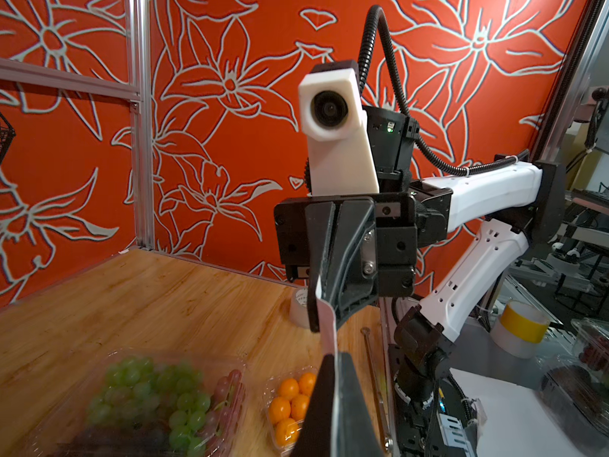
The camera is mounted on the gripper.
> Would you say the sheet near (329, 325) or the spot at (466, 185) is farther from the camera?
The spot at (466, 185).
> Would you say the grape box near (161, 400) or the spot at (413, 125) is farther from the camera?
The grape box near (161, 400).
> Would you say the spot at (511, 103) or the spot at (203, 173) is farther from the camera?
The spot at (203, 173).
> Would you say the spot at (131, 119) or the spot at (32, 245) is farther from the camera?
The spot at (131, 119).
